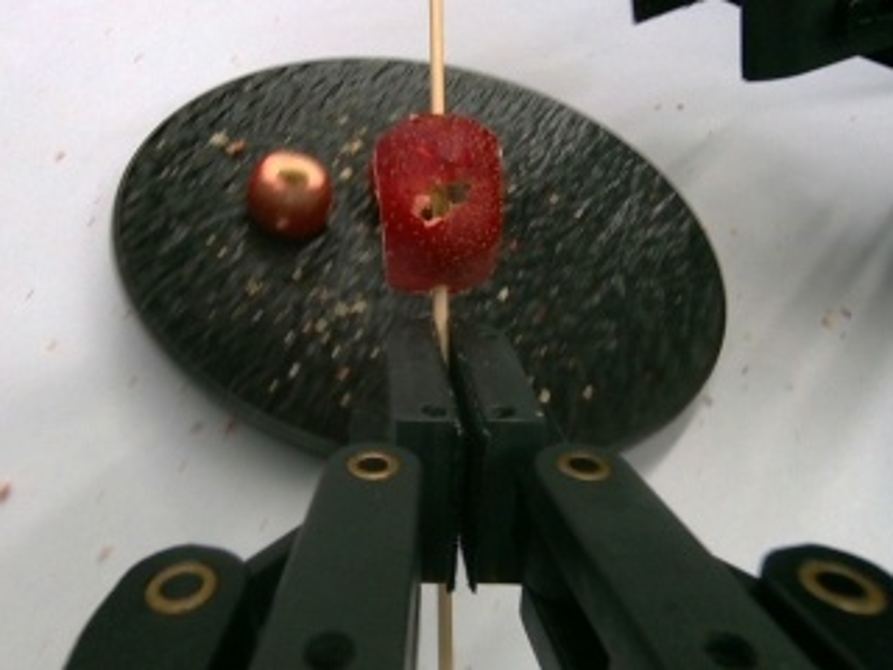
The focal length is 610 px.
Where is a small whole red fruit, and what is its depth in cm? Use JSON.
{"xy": [291, 199], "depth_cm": 20.1}
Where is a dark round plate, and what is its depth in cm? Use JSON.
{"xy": [269, 314], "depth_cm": 18.5}
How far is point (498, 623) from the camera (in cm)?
14.7
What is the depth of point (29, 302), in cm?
19.2
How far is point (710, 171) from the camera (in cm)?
29.6
